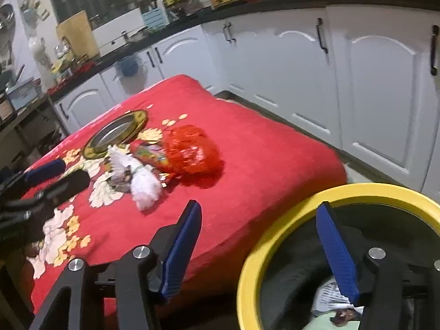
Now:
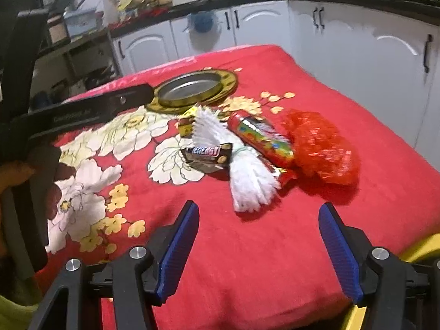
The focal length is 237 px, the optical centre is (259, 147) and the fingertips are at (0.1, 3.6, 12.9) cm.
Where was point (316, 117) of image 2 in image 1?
[182, 129]
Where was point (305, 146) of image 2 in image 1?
[168, 152]
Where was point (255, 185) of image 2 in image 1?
[148, 190]
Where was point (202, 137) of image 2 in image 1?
[118, 167]
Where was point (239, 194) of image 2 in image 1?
[137, 197]
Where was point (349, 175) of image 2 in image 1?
[203, 164]
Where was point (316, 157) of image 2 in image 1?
[176, 157]
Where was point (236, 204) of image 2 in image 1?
[138, 206]
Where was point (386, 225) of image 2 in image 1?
[243, 195]
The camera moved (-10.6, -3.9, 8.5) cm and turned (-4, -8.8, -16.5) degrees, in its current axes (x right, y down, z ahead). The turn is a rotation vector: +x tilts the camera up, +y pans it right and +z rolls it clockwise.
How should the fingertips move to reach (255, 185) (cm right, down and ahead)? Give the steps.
In image 1: (148, 190)
Lens distortion: too large to triangulate
Estimated depth ≈ 21.4 cm
Right of the camera = (x - centre x) × depth / focal length = (255 - 259) × 21.4 / 237 = -0.4 cm
Down from the camera = (y - centre y) × depth / focal length = (185 - 147) × 21.4 / 237 = 3.4 cm
From the fingertips = (right, down, depth) - fingertips = (-0.4, 3.4, 21.4) - (0.1, 3.6, 12.9) = (-0.5, -0.2, 8.5) cm
Between the fingers? no
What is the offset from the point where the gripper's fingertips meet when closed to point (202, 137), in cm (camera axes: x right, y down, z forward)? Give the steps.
In image 1: (118, 167)
Lens distortion: too large to triangulate
Estimated depth ≈ 28.1 cm
Right of the camera = (x - centre x) × depth / focal length = (202 - 259) × 28.1 / 237 = -6.8 cm
Down from the camera = (y - centre y) × depth / focal length = (137 - 147) × 28.1 / 237 = -1.2 cm
From the fingertips = (right, down, depth) - fingertips = (-6.8, -1.2, 28.1) - (0.1, 3.6, 12.9) = (-6.9, -4.8, 15.2) cm
Between the fingers? no
